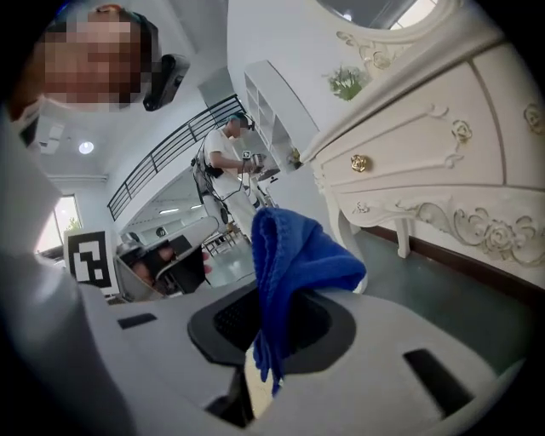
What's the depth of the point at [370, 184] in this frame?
20.6cm.

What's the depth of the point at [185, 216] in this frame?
553.7cm.

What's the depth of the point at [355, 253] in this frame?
48.0cm.

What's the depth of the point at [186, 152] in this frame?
290.5cm.

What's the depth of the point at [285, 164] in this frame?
160.9cm.

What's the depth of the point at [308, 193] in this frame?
99.0cm.

